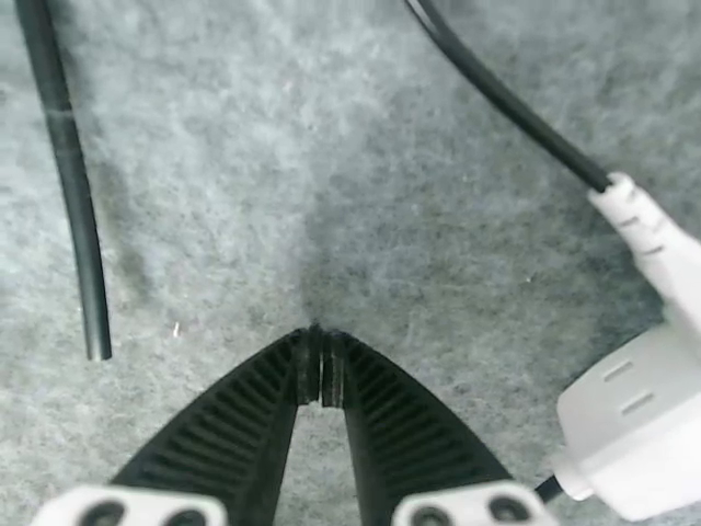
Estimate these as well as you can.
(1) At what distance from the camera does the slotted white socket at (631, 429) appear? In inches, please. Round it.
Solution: 4 in.
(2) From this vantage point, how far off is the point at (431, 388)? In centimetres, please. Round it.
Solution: 13 cm.
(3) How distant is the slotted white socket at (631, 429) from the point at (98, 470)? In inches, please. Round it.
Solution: 6 in.
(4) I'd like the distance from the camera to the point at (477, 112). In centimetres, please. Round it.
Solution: 9 cm.
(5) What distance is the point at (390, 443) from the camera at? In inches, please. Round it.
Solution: 4 in.
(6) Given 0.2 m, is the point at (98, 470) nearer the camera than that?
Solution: Yes.
